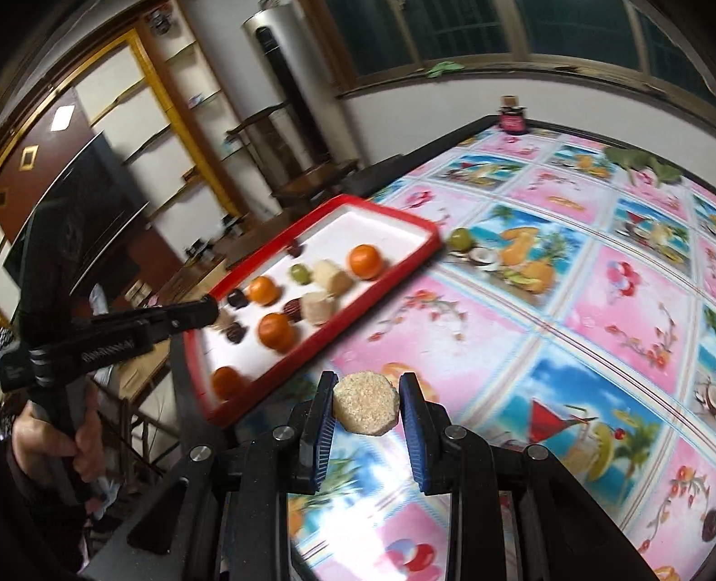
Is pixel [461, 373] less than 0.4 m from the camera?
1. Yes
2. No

1

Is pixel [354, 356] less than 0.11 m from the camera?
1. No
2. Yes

1

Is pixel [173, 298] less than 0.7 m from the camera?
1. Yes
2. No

2

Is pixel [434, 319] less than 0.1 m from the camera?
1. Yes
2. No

2

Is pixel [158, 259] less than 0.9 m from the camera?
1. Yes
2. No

2

